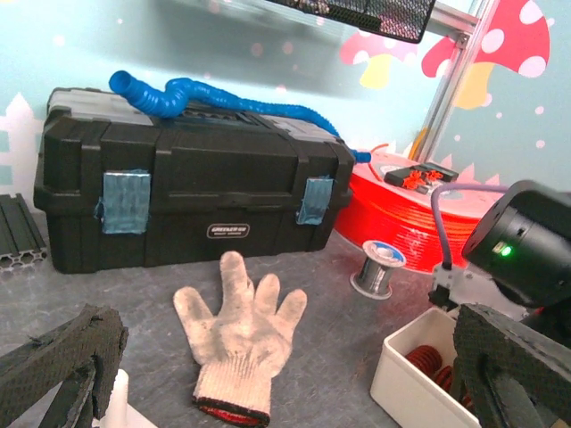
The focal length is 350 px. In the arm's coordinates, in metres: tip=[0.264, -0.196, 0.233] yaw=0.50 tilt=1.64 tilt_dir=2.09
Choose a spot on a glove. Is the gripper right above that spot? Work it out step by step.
Glove: pixel (241, 347)
Going straight down, the gripper lands: below the image
Gap right in the image ~ -0.015 m
Gap up in the image ~ 0.193 m
Image right, in the arm's axes = (cos(yaw), sin(yaw)) = (cos(0.50), sin(0.50)) = (0.878, 0.479)
Image up, in the arm's axes = (-sin(yaw), cos(yaw)) = (-0.479, 0.878)
Move = gap right * image right + gap up * image up = -0.015 * (0.878, 0.479) + 0.193 * (-0.479, 0.878) = (-0.106, 0.162) m
Target = tip + move = (0.264, -0.196) + (-0.106, 0.162) = (0.158, -0.034) m
Length of the move = sqrt((-0.106)**2 + 0.162**2) = 0.194 m
Lined up (within 0.02 m)? 0.194 >= 0.02, so no
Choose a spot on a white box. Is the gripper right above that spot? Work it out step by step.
White box: pixel (415, 401)
Going straight down, the gripper lands: below the image
Gap right in the image ~ 0.150 m
Gap up in the image ~ 0.156 m
Image right, in the arm's axes = (cos(yaw), sin(yaw)) = (cos(0.50), sin(0.50)) = (0.878, 0.479)
Image up, in the arm's axes = (-sin(yaw), cos(yaw)) = (-0.479, 0.878)
Move = gap right * image right + gap up * image up = 0.150 * (0.878, 0.479) + 0.156 * (-0.479, 0.878) = (0.057, 0.209) m
Target = tip + move = (0.264, -0.196) + (0.057, 0.209) = (0.321, 0.013) m
Length of the move = sqrt(0.057**2 + 0.209**2) = 0.217 m
Lined up (within 0.02 m)? 0.217 >= 0.02, so no
